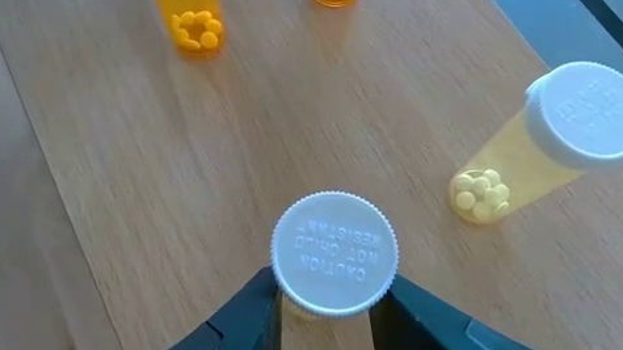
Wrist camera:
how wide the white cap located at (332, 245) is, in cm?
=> 2.6 centimetres
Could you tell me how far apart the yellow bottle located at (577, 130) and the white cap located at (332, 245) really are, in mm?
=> 63 millimetres
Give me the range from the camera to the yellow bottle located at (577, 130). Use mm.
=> 96 millimetres
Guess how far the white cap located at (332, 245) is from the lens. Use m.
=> 0.090 metres
